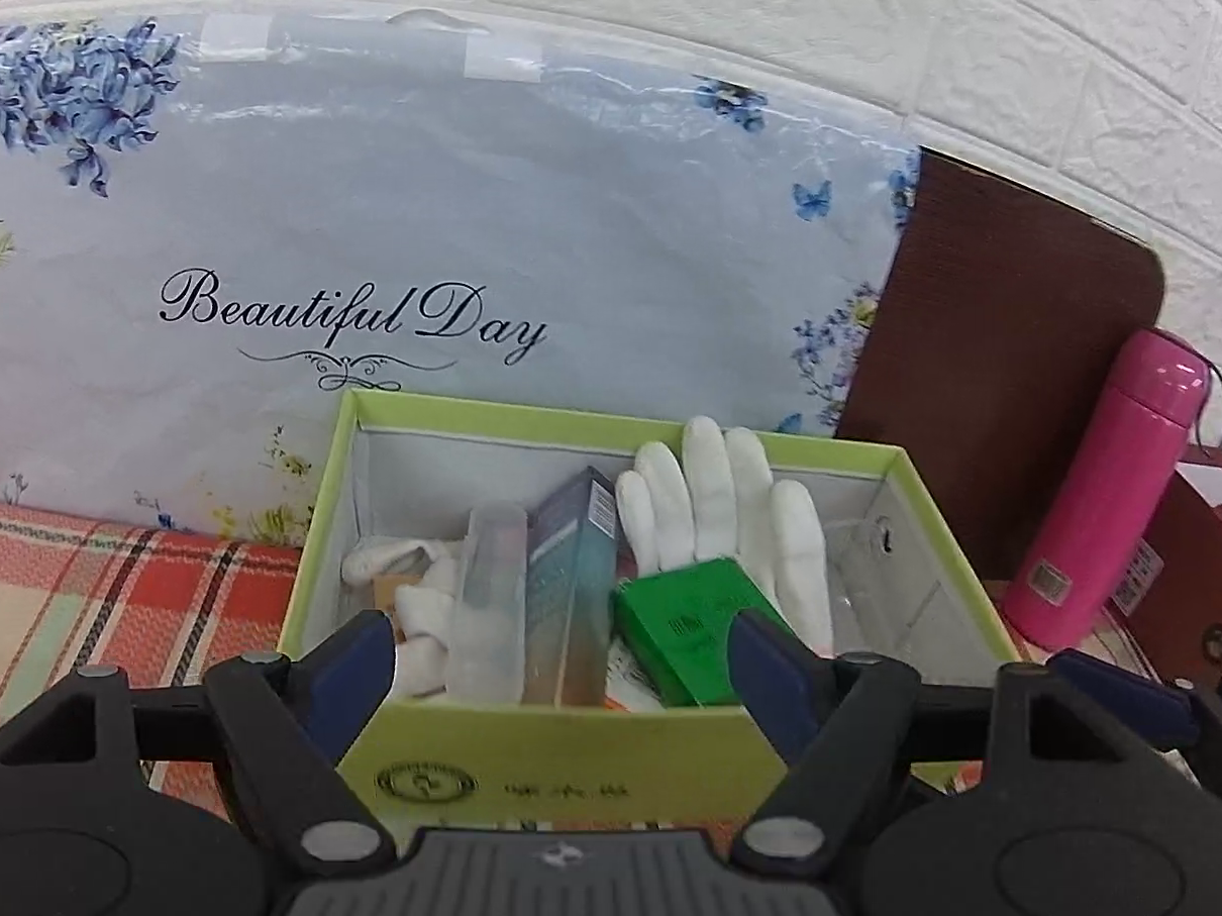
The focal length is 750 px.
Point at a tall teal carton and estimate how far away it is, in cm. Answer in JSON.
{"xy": [565, 594], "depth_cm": 29.1}
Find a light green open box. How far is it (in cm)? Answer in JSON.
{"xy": [571, 750], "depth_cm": 23.2}
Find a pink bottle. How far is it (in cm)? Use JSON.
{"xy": [1106, 488], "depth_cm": 34.8}
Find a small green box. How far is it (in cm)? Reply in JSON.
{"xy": [687, 614], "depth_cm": 29.7}
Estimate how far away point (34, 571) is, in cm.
31.5
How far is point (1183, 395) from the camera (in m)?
0.315
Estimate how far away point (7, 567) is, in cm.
31.1
